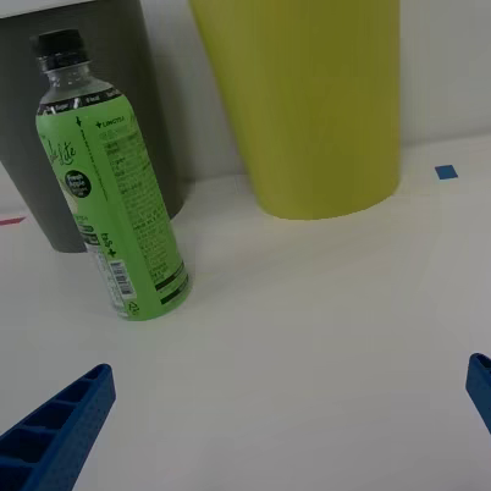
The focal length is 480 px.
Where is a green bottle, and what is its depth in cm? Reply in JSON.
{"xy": [97, 148], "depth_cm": 30.6}
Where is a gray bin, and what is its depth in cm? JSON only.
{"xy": [116, 42], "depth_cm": 44.0}
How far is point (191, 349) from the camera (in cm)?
32.8
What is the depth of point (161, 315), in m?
0.372
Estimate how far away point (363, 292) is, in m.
0.349
